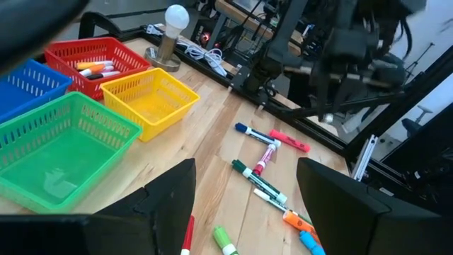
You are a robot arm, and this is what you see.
**Question:** For alignment with the green-capped marker at x=221, y=236, how should the TCP move across and up or down in its own frame? (in cm) Number only. Positive means right and down.
**Answer:** -2.0, 18.6

**Question:** How far away from the viewer does the orange marker at x=291, y=218 sit? (in cm) Number only.
**Answer:** 39.8

**Question:** In the gripper's own frame, where vertically is the orange marker at x=291, y=218 compared with the gripper's line of pointing? (in cm) Number only. Use signs: + is down.
**Answer:** 22.6

**Question:** Should you shift left or right to be lined up with the orange marker at x=291, y=218?
**Answer:** right

**Question:** Does the TCP fall short of the green-capped marker at x=221, y=236 after 27 cm along its heading?
**Answer:** nope

